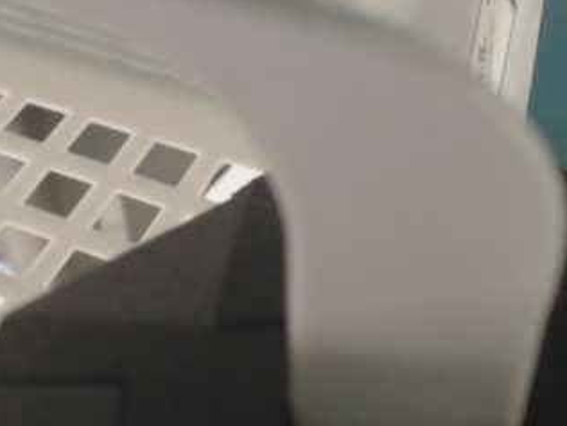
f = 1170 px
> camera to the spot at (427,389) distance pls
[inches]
3.5 in
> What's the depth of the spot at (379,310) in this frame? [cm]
8.7 cm
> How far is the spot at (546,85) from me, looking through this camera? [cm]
57.8 cm
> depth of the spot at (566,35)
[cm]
55.6 cm
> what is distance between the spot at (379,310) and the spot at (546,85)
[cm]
51.1 cm
